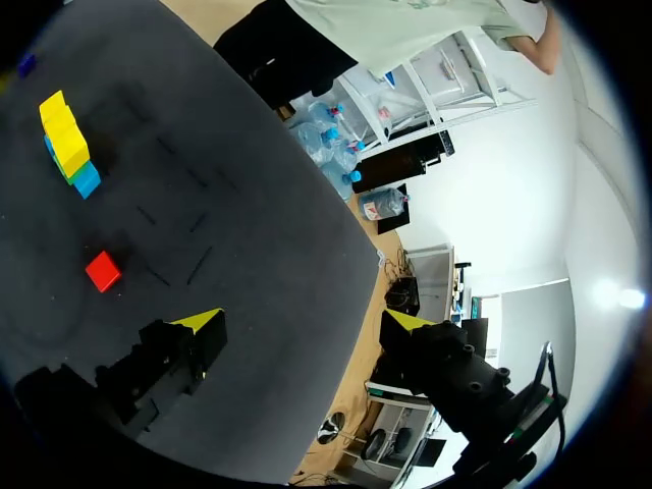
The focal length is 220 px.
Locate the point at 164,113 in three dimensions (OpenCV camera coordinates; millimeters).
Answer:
(-208, -175, 214)

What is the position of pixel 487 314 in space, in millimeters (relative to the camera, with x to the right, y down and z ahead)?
(2432, 1067, 2088)

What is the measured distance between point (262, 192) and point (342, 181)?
0.889 metres

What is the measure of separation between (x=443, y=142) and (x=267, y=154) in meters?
1.624

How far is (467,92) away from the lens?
3.303 ft

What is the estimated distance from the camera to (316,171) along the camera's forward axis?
0.430 meters

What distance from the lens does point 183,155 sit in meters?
0.238

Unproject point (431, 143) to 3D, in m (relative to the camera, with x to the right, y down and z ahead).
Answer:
(0.966, -0.758, 1.420)

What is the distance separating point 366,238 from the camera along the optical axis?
0.532m

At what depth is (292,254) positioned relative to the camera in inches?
13.88

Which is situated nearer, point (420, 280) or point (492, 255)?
point (492, 255)

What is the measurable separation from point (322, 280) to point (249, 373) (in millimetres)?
211

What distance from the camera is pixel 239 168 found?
30.2 cm

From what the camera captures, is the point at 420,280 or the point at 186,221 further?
the point at 420,280

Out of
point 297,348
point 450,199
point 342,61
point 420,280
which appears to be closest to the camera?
point 297,348

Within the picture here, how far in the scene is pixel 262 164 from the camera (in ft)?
1.094

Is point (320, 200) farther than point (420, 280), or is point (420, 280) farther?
point (420, 280)

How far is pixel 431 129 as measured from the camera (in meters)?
1.075

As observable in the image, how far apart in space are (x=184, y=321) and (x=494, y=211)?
7.870ft

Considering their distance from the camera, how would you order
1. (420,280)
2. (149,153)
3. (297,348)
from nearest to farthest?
1. (149,153)
2. (297,348)
3. (420,280)

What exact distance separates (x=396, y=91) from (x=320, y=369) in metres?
1.824

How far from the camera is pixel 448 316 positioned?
5.173 feet

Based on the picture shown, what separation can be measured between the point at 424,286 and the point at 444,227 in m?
0.985
